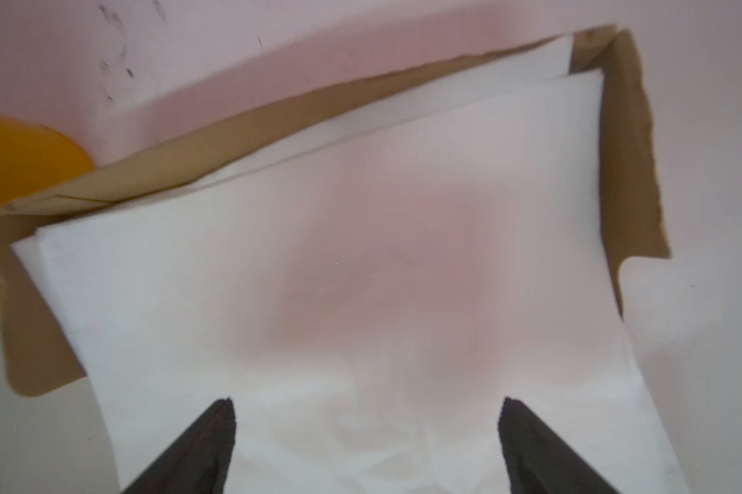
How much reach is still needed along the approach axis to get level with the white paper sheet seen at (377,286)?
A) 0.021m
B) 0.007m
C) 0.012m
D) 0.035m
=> D
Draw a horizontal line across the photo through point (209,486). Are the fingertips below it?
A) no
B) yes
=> A
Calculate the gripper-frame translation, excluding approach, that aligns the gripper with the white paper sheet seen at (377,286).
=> right 0.003m / up 0.020m
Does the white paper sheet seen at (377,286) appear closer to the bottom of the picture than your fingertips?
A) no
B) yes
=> A
